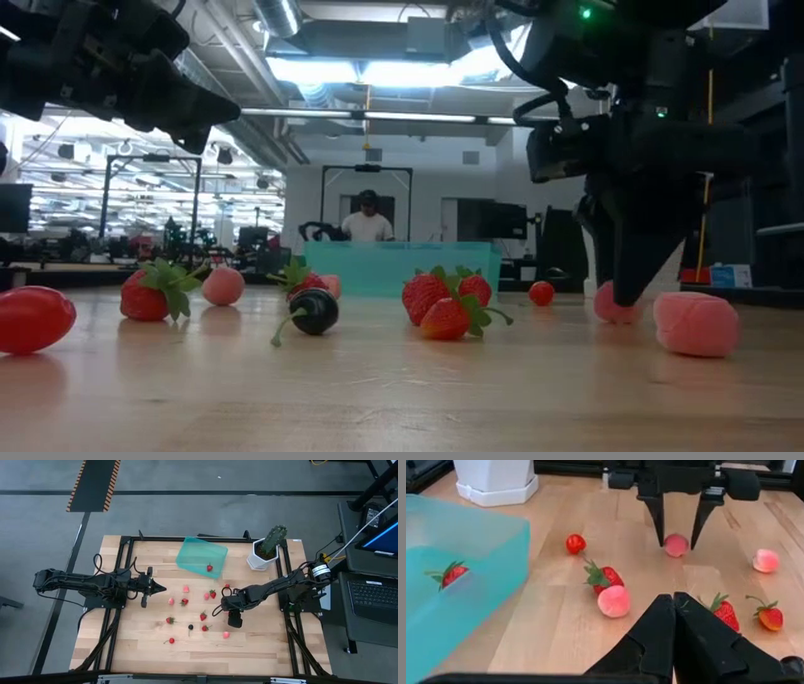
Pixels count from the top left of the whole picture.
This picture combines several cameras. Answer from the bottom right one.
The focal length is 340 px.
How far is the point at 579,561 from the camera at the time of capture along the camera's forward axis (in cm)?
44.2

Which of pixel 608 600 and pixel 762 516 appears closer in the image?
pixel 608 600

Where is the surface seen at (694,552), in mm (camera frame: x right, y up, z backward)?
(128, 28, -469)

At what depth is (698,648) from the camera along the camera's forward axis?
7.1 centimetres

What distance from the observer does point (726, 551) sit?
474mm

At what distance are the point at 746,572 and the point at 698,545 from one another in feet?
0.271

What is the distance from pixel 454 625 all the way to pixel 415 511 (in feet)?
0.671

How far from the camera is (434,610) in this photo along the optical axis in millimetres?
280

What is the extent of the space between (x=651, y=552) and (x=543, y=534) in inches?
6.18

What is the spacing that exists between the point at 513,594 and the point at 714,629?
1.097 feet

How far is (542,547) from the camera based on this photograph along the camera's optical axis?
0.466m

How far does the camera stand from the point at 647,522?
0.539 meters

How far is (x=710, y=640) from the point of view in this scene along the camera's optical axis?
0.070m

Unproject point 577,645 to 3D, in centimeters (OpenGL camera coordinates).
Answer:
(-2.4, -6.9, -32.5)

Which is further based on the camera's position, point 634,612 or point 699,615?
point 634,612

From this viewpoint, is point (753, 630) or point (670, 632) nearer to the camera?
point (670, 632)

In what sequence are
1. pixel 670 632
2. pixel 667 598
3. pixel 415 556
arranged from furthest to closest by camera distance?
pixel 415 556 > pixel 667 598 > pixel 670 632

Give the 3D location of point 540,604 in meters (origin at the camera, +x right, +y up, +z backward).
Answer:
(-0.068, -0.034, -0.373)

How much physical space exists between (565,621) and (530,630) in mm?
35

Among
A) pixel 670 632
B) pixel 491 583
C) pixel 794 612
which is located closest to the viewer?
pixel 670 632

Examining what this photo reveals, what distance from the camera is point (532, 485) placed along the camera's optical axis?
0.596 m

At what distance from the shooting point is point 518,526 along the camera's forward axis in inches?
15.37
